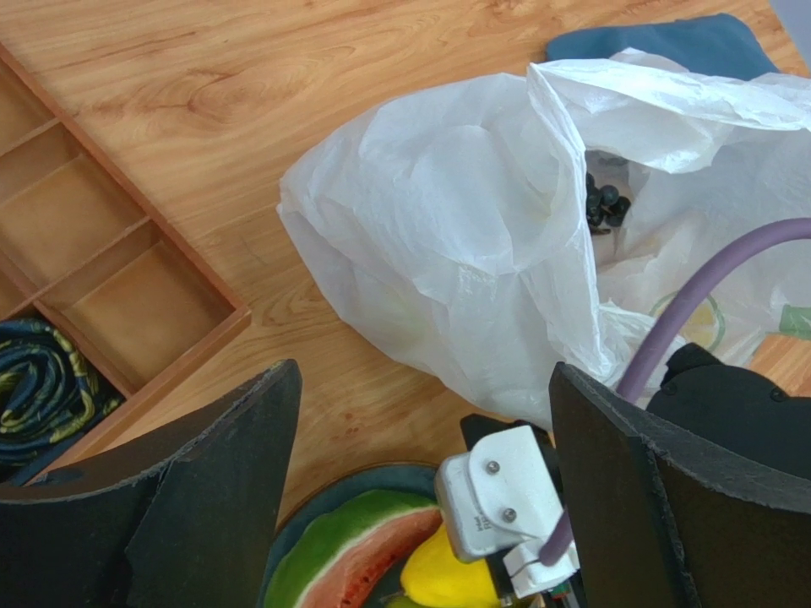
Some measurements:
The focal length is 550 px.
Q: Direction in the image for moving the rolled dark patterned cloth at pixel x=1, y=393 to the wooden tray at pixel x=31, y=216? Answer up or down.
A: Up
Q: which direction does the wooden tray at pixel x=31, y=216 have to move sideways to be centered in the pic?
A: Right
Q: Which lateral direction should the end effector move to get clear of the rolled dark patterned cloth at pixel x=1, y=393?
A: Right
